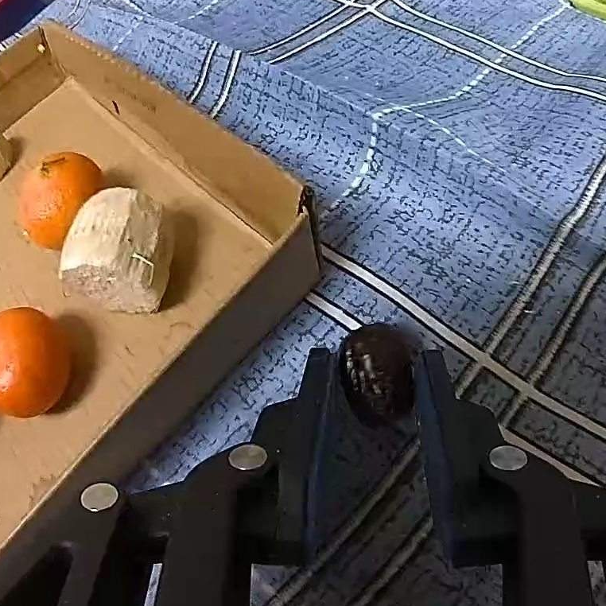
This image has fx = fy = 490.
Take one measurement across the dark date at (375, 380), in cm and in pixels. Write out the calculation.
True span ≈ 2.6 cm
Endpoints: (373, 324), (377, 426)
Apparent span = √((377 − 373)² + (426 − 324)²) = 102 px
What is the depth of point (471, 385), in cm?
12.8
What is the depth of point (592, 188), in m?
0.156
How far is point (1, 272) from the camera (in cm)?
15.1
